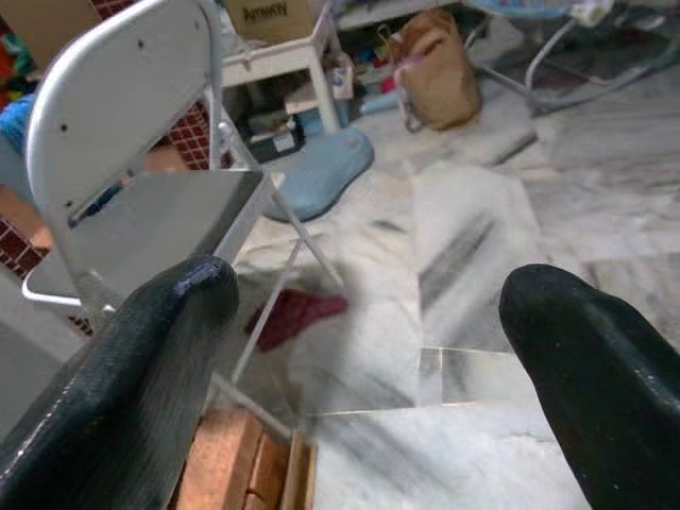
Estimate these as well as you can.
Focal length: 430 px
depth to the surface at 643,352 (cm): 6.5
the surface at 329,401 / the surface at 343,253 distance (cm): 44.9
range to the surface at 329,401 (cm): 93.1
